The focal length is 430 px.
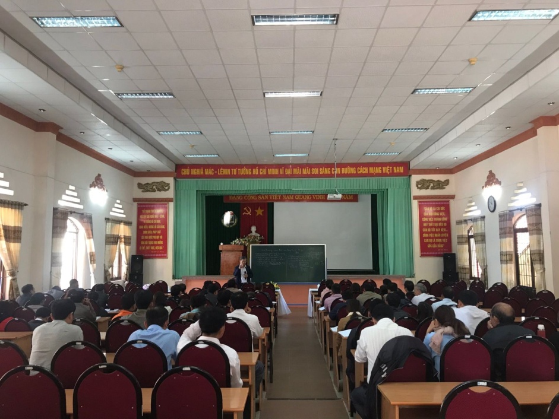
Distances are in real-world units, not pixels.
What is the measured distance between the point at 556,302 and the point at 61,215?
8935 mm

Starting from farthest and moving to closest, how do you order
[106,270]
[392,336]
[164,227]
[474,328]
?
[164,227]
[106,270]
[474,328]
[392,336]

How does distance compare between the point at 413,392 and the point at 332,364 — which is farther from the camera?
the point at 332,364

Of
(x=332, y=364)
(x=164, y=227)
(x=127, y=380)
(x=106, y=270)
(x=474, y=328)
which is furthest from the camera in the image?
(x=164, y=227)

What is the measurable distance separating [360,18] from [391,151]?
734 cm

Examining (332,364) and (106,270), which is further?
(106,270)

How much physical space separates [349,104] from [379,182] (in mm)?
5992

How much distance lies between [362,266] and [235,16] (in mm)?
12007

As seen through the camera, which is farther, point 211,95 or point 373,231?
point 373,231

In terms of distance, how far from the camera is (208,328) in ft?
10.2

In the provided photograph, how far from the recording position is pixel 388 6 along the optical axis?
15.4ft

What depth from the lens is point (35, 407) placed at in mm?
2269

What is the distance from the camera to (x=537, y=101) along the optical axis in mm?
7308

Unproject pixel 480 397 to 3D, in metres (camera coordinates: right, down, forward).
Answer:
(0.95, 0.89, 2.04)

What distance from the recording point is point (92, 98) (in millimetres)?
7912

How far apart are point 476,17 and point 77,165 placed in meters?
8.65

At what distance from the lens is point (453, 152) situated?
11.0 m

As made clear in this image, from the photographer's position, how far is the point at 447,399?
2.03m

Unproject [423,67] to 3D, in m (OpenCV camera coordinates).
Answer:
(2.13, -2.09, 6.35)

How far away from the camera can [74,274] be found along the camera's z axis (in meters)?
10.3

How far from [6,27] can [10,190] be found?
3.30m

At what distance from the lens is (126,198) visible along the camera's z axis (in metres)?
12.9

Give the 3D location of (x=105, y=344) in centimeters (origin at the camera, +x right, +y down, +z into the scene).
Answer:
(-164, 127, 406)
